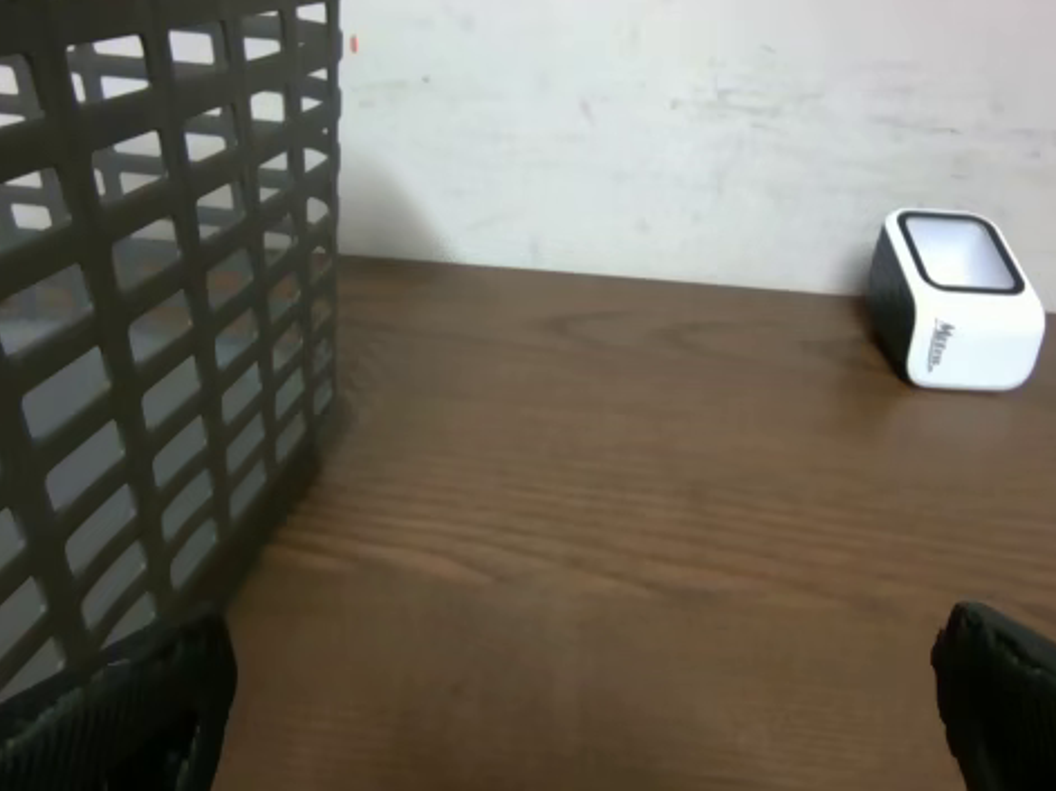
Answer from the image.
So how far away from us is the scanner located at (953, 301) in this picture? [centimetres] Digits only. 45.6
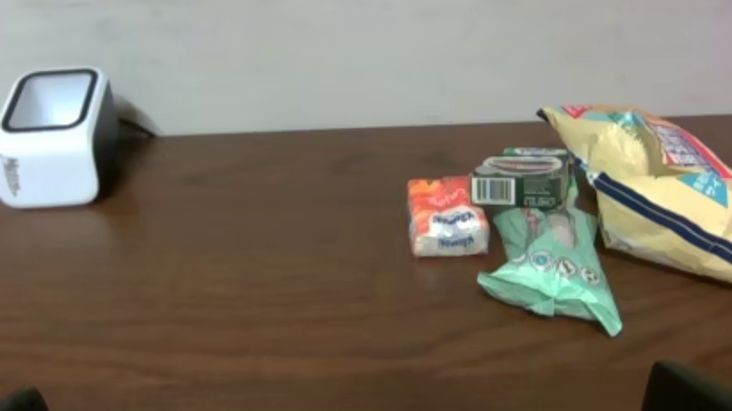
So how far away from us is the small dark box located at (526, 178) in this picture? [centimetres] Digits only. 39.6
